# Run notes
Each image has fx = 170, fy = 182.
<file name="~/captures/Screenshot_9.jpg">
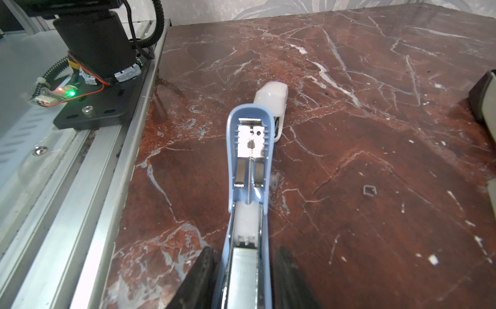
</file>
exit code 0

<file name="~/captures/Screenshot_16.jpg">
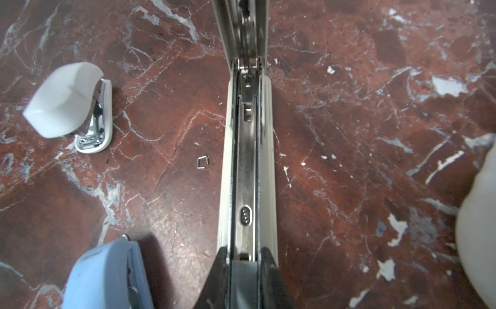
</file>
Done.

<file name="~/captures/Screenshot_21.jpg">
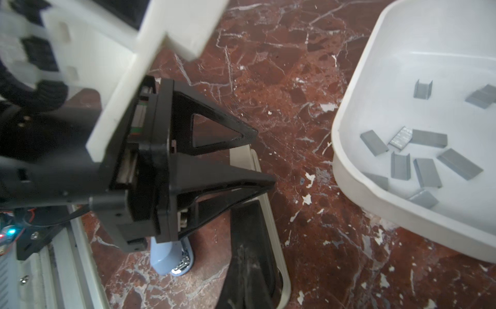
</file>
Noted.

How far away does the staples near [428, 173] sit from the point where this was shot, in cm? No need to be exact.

16 cm

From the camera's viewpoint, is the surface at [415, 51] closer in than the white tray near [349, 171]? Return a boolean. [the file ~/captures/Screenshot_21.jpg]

False

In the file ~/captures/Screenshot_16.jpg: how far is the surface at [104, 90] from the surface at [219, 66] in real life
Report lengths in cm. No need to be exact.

9 cm

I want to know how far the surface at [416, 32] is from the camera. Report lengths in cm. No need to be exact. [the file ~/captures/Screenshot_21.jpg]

21 cm

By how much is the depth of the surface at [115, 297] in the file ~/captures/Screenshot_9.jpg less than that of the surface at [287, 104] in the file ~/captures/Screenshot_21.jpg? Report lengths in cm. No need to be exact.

16 cm

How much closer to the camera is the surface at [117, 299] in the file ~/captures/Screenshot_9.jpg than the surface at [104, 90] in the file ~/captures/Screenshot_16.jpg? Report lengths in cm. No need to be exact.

5 cm

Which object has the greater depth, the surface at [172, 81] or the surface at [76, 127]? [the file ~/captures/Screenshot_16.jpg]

The surface at [172, 81]

